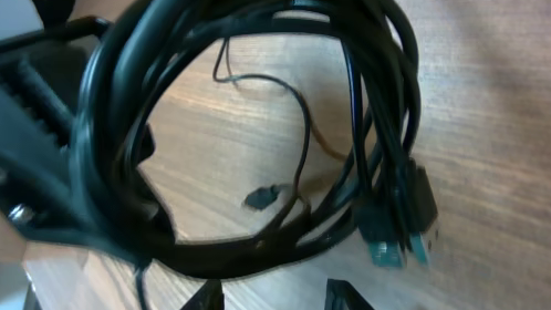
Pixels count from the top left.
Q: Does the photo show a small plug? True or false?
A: True.
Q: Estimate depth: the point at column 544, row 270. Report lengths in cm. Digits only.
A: 15.3
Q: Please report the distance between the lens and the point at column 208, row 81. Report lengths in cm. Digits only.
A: 35.7
